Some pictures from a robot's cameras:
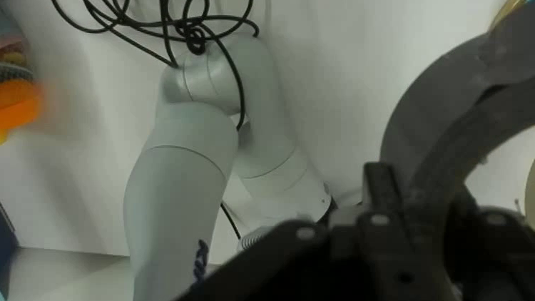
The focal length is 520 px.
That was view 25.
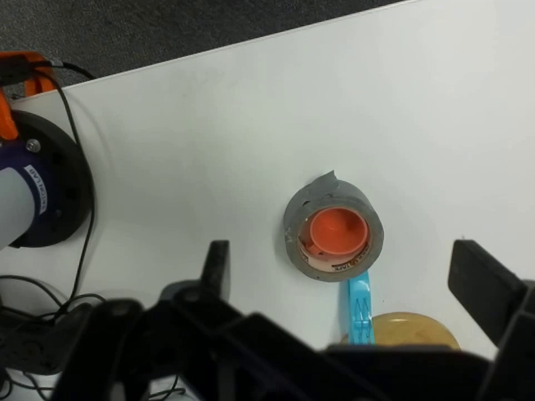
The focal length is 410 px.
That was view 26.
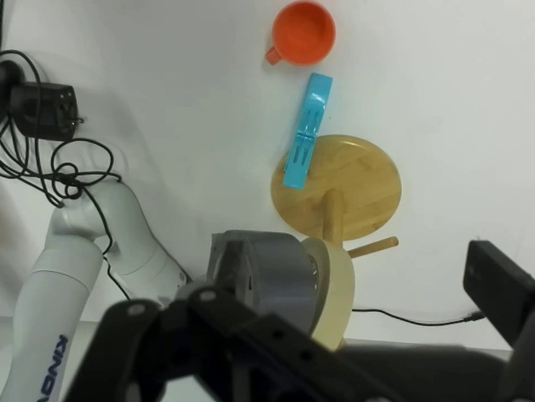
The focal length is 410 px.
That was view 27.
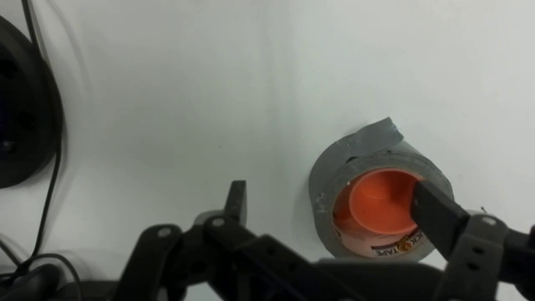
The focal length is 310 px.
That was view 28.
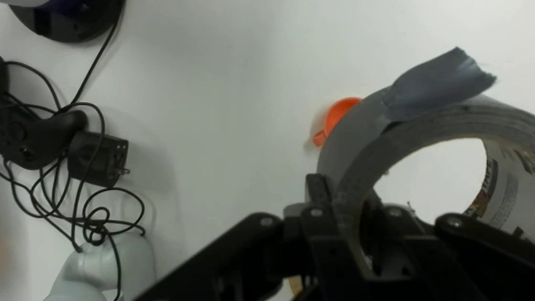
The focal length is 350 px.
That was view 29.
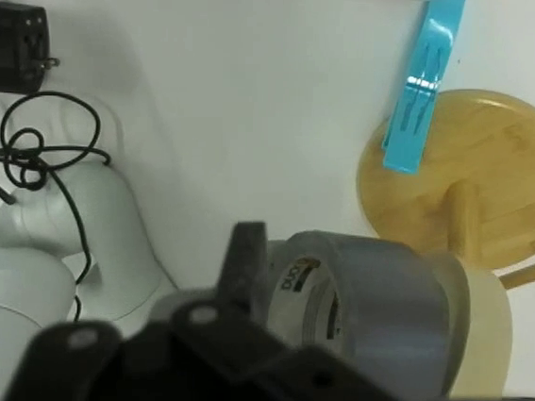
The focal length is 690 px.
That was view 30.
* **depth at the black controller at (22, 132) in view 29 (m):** 0.433
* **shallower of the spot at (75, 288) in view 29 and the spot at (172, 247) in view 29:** spot at (75, 288) in view 29
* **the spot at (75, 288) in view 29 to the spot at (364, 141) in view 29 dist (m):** 0.400
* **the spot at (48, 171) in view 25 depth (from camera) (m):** 0.692
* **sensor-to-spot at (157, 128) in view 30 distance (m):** 0.566
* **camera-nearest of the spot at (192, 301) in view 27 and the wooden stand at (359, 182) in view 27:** spot at (192, 301) in view 27
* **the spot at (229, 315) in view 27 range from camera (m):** 0.106
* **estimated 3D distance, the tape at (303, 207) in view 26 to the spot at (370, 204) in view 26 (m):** 0.070
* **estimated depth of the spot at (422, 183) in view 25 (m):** 0.133
